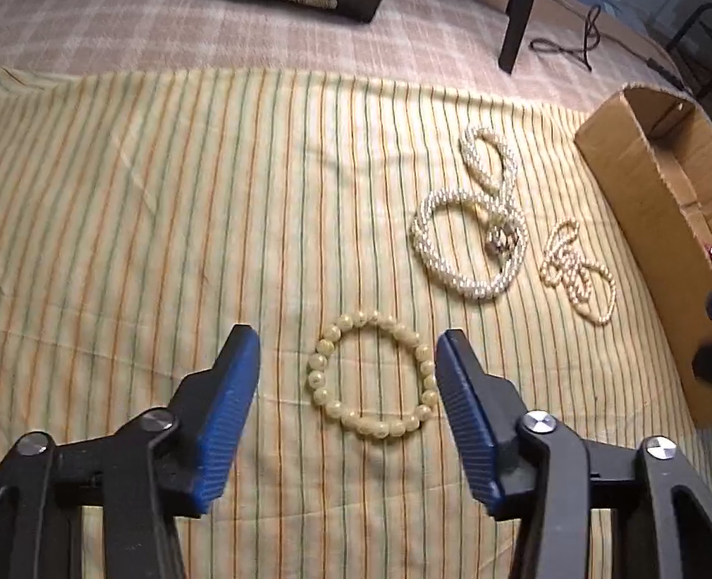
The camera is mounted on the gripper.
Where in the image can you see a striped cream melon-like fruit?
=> I'd need a view that shows the striped cream melon-like fruit, and this one doesn't.
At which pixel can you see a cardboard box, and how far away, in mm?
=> x=653, y=206, 241 mm
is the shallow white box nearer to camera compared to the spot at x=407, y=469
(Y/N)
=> The camera can't see the shallow white box from here.
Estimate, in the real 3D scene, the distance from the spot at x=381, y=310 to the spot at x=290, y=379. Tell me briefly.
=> They're about 55 mm apart.
